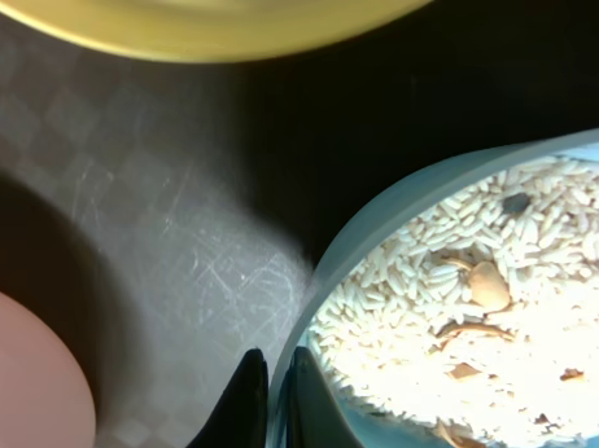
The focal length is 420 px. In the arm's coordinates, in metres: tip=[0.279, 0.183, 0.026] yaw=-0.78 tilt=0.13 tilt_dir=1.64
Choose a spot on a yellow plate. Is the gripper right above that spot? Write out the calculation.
Yellow plate: pixel (202, 31)
Spot straight below the gripper: (283, 307)
Offset right in the image ≈ -0.019 m
Offset up in the image ≈ 0.076 m
Image right, in the arm's axes = (cos(yaw), sin(yaw)) = (cos(-0.78), sin(-0.78)) = (0.711, -0.703)
Image up, in the arm's axes = (-sin(yaw), cos(yaw)) = (0.703, 0.711)
Move = offset right × image right + offset up × image up = -0.019 × (0.711, -0.703) + 0.076 × (0.703, 0.711) = (0.040, 0.067) m
Target = tip + move = (0.279, 0.183) + (0.040, 0.067) = (0.319, 0.250) m
Distance to move = √(0.040² + 0.067²) = 0.078 m
Lined up (within 0.02 m)? 0.078 ≥ 0.02, so no
